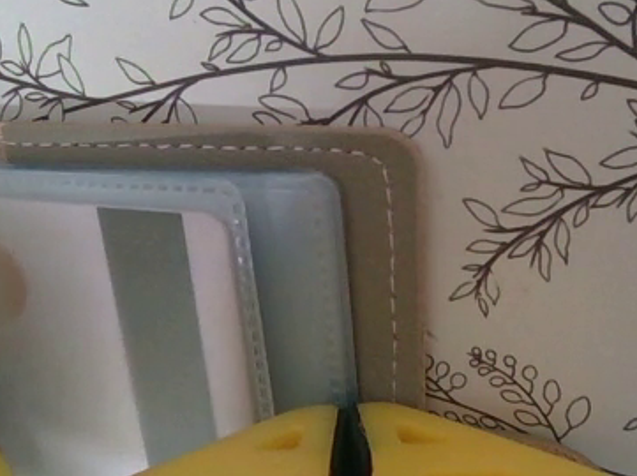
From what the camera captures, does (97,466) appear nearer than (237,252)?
No

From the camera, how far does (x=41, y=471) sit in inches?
4.56

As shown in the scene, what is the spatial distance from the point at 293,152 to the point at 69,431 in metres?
0.058

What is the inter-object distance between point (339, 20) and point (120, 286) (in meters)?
0.046

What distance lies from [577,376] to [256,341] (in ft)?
0.135

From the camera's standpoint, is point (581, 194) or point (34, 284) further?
point (34, 284)

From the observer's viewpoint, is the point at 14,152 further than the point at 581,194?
Yes

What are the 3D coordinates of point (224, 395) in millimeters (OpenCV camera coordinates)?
(-13, 21, 97)

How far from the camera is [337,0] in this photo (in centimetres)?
7.8

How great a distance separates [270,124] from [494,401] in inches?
1.83

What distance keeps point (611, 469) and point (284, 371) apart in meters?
0.044

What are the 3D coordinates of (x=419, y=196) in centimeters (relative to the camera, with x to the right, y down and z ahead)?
(1.2, -0.5, 8.4)

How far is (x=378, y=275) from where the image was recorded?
89 mm

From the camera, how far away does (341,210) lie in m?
0.086

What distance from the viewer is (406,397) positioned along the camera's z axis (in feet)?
0.311

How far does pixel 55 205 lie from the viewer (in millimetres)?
94

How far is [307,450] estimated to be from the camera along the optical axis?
0.256ft

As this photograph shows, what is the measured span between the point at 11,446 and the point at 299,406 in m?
0.052

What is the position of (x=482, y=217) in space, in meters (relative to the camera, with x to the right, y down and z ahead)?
(0.020, -0.003, 0.083)

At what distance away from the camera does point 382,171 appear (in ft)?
0.275

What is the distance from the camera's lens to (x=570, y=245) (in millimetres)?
81
